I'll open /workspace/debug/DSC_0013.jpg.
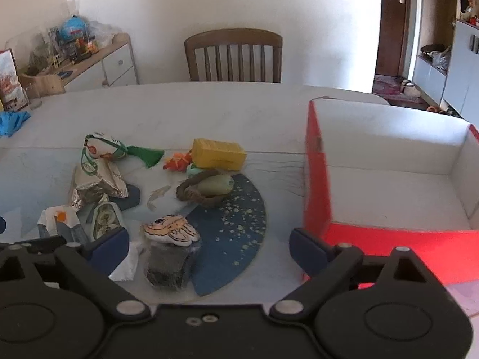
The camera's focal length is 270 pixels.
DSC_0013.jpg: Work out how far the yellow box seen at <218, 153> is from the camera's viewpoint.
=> 14 inches.
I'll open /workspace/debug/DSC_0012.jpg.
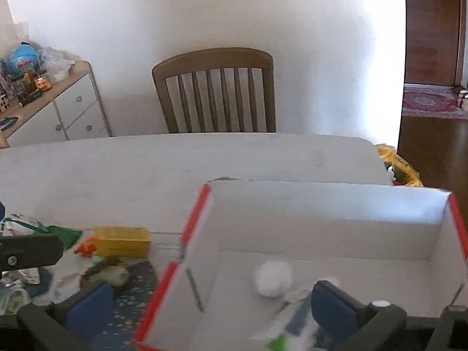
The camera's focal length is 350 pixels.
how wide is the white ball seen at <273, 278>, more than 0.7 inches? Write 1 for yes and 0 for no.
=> 1
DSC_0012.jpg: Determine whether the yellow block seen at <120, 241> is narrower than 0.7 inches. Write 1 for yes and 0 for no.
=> 0
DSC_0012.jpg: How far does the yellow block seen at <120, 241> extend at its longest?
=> 3 inches.
